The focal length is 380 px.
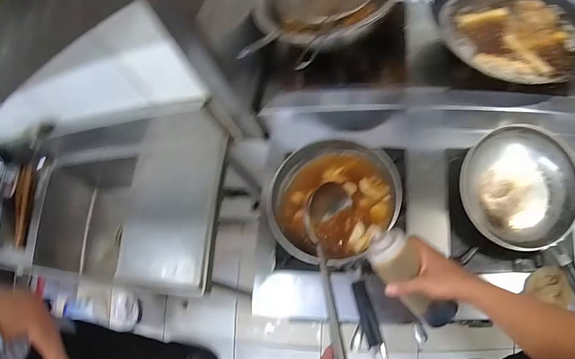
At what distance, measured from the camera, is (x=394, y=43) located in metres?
0.877

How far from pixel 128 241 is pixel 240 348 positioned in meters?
0.815

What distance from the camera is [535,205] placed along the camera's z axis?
0.727 metres

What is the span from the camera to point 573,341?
1.057 feet

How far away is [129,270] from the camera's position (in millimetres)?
924

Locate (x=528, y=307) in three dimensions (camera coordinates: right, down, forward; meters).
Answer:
(0.303, 0.166, 0.398)

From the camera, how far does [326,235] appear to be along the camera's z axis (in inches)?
31.57

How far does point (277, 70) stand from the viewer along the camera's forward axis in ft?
3.078

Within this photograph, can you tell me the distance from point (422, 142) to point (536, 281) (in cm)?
46.7

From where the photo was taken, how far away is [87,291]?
1.747 m

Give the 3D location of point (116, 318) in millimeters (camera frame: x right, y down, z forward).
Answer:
(-823, 594, 1552)

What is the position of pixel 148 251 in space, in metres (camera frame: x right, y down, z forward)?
(-0.353, 0.166, 0.896)

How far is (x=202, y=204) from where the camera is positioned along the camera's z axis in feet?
2.849

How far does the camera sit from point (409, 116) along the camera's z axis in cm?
95.0
